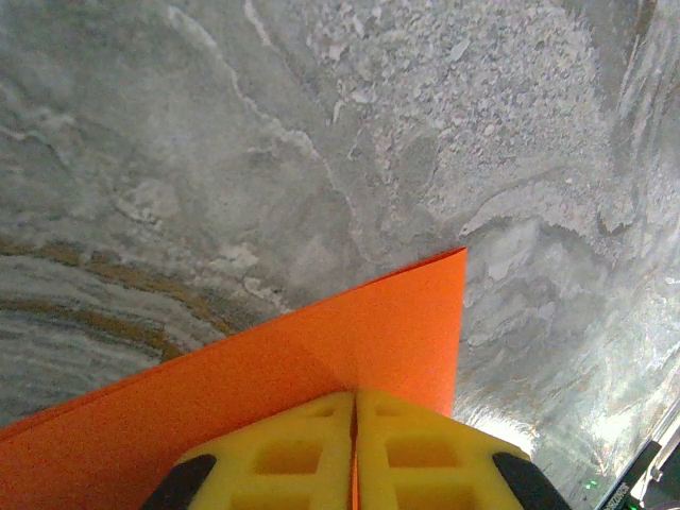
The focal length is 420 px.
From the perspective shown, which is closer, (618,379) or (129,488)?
(129,488)

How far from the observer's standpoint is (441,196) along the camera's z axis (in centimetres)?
9.0

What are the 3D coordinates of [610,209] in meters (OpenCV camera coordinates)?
(0.099, -0.017, 0.154)

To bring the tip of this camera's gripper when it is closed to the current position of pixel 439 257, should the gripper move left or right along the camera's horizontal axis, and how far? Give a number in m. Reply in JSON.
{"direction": "right", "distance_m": 0.020}

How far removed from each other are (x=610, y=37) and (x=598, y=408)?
20.6cm

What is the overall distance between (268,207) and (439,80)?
0.042 meters

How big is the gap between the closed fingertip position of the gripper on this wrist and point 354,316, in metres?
0.025

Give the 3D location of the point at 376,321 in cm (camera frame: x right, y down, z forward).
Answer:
(0.7, 1.4, 8.7)

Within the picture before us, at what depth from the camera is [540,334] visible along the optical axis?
14.9cm

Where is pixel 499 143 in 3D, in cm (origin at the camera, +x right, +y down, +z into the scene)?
(3.6, -2.6, 9.8)

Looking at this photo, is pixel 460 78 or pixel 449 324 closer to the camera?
pixel 460 78

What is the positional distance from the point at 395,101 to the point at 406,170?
0.044 ft

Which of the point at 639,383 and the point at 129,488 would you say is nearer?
the point at 129,488

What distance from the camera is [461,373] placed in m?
0.121

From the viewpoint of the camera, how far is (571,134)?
0.386ft

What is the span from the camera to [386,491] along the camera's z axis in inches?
2.18

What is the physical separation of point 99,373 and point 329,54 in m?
0.057

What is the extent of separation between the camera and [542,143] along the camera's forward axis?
0.360 ft

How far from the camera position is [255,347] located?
0.231 feet

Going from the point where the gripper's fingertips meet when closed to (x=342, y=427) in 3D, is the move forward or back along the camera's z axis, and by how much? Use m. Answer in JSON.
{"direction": "back", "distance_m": 0.020}

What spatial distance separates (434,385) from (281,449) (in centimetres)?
5.2

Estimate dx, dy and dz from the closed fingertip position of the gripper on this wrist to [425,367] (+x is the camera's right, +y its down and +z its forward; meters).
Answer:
(0.019, -0.007, 0.012)

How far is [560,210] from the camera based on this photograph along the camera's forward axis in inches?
5.05

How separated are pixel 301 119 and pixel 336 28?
15 millimetres

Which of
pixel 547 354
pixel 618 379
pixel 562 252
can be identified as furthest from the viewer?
pixel 618 379

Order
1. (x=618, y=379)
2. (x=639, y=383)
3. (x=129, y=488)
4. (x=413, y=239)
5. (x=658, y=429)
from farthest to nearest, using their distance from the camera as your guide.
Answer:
(x=658, y=429) → (x=639, y=383) → (x=618, y=379) → (x=413, y=239) → (x=129, y=488)

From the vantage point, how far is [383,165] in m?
0.077
